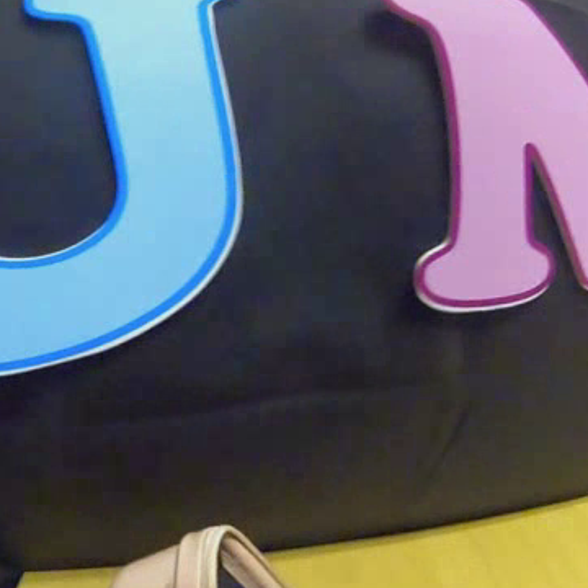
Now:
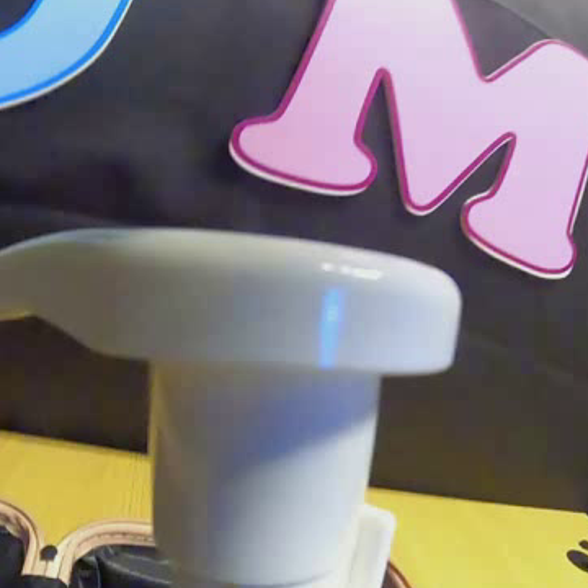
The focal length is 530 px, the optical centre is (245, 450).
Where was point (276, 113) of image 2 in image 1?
[451, 236]
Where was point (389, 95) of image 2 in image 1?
[543, 174]
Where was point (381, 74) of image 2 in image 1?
[529, 151]
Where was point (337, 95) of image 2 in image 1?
[498, 193]
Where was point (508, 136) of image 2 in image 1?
out of view
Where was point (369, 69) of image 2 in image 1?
[518, 149]
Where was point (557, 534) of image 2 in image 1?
out of view
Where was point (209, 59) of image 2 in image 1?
[359, 195]
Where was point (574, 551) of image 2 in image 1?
out of view
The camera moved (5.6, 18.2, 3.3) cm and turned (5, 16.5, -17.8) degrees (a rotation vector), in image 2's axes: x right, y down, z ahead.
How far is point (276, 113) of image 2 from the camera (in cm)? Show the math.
Same point in image 1: (451, 236)
Lens distortion: too large to triangulate
Estimated depth ~ 31.3 cm
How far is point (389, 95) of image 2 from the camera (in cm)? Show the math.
Same point in image 1: (543, 174)
Lens distortion: too large to triangulate
Estimated depth ~ 31.0 cm
